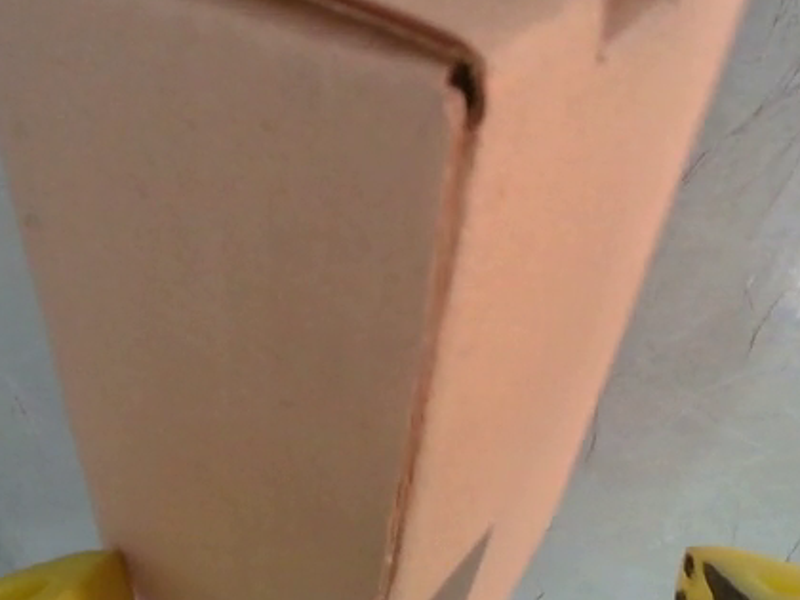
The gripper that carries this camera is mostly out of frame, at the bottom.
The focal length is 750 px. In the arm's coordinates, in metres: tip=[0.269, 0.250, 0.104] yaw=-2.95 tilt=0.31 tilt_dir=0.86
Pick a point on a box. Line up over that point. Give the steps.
Box: at (347, 117)
Where the gripper would land: (403, 587)
Error right in the image ~ 0.000 m
Error up in the image ~ 0.066 m
Image right, in the arm's axes = (cos(yaw), sin(yaw)) = (cos(-2.95), sin(-2.95)) = (-0.982, -0.190)
Image up, in the arm's axes = (-sin(yaw), cos(yaw)) = (0.190, -0.982)
Move = error right * image right + error up * image up = 0.000 * (-0.982, -0.190) + 0.066 * (0.190, -0.982) = (0.013, -0.065) m
Target = tip + move = (0.269, 0.250) + (0.013, -0.065) = (0.282, 0.185) m
Distance to move = sqrt(0.013**2 + (-0.065)**2) = 0.066 m
Lined up before the move (within 0.02 m)? 0.066 >= 0.02, so no
